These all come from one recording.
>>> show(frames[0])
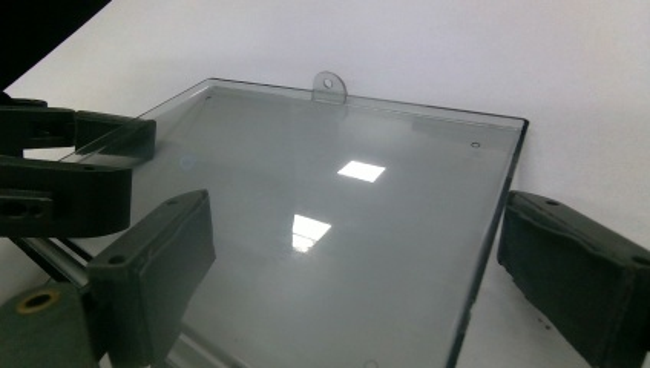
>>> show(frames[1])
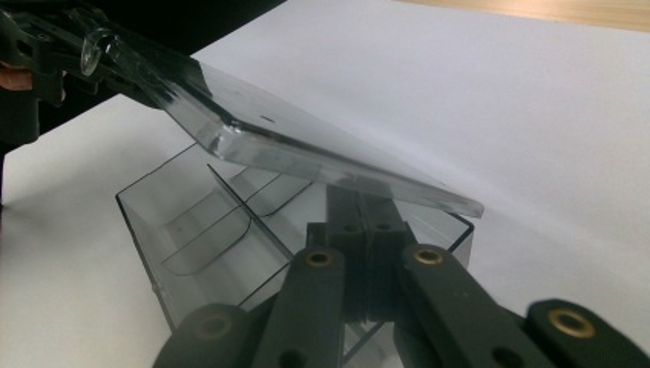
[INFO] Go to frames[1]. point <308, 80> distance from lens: 35 cm.
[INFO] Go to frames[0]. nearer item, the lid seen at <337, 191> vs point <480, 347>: Point <480, 347>.
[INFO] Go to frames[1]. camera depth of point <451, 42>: 32 cm.
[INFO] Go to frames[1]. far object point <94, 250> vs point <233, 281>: Point <94, 250>.
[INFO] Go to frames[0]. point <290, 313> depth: 12 cm.
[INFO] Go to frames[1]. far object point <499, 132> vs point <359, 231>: Point <499, 132>.
